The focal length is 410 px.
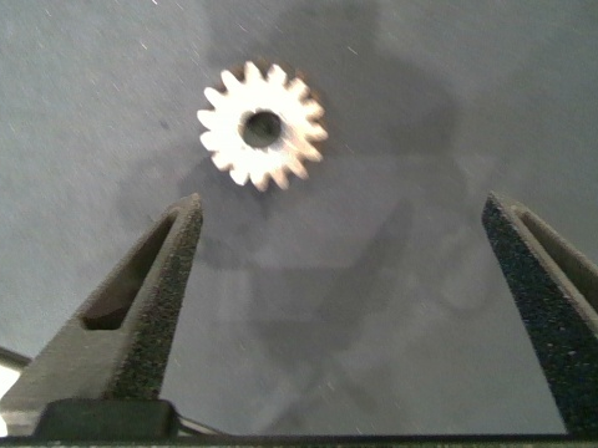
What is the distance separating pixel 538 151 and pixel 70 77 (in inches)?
7.29

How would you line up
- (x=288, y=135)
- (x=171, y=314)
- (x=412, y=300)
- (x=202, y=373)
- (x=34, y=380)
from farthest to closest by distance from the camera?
(x=202, y=373)
(x=412, y=300)
(x=288, y=135)
(x=171, y=314)
(x=34, y=380)

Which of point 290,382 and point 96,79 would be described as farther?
point 290,382

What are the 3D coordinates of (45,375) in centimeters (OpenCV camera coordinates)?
(-4.3, 2.6, 6.9)

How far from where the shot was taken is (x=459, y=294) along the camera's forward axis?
19.7 centimetres

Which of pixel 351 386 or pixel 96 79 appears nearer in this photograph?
pixel 96 79

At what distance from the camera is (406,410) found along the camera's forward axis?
0.238 metres

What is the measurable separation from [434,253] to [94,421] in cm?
15.7

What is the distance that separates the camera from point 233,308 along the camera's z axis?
0.665 feet

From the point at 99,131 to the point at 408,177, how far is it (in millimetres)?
126

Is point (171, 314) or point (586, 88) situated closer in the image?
point (171, 314)

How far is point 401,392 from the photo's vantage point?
0.757 ft

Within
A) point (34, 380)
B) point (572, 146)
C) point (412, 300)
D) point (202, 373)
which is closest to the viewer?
point (34, 380)

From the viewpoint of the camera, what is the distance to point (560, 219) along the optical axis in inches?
6.97

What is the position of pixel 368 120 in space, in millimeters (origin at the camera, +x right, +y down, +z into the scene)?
(27, -41, 158)

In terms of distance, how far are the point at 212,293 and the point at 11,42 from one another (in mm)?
128

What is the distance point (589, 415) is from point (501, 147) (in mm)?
112

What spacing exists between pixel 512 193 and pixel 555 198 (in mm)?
19

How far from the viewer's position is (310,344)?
21.4cm

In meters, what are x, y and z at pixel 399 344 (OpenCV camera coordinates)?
(0.053, 0.064, 0.213)

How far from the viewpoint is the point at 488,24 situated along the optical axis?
141mm

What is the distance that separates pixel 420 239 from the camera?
183 millimetres

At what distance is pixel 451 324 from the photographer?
0.678 ft
